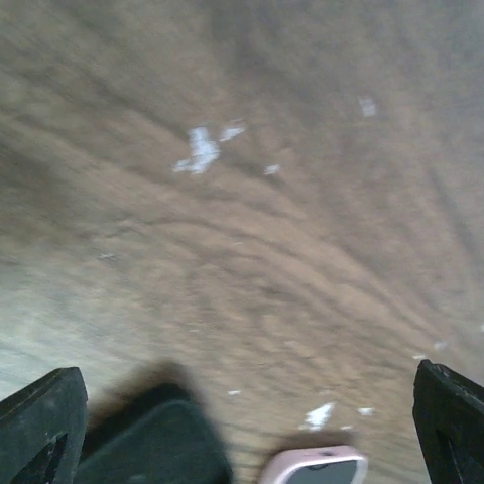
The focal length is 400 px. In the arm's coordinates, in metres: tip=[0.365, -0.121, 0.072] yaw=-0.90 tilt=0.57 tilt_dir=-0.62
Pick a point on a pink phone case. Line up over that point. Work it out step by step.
Pink phone case: pixel (288, 461)
Going straight down, the gripper lands at: (156, 295)
Offset right in the image ≈ 0.061 m
Offset up in the image ≈ -0.108 m
Image right, in the arm's axes = (cos(yaw), sin(yaw)) = (cos(-0.90), sin(-0.90)) = (0.622, -0.783)
Image up, in the arm's axes = (-sin(yaw), cos(yaw)) = (0.783, 0.622)
Move = offset right × image right + offset up × image up = 0.061 × (0.622, -0.783) + (-0.108) × (0.783, 0.622) = (-0.047, -0.115) m
Goal = tip + move = (0.365, -0.121) + (-0.047, -0.115) = (0.318, -0.236) m
Distance to move = √((-0.047)² + (-0.115)²) = 0.124 m
Lined up already (within 0.02 m)? 0.124 ≥ 0.02, so no
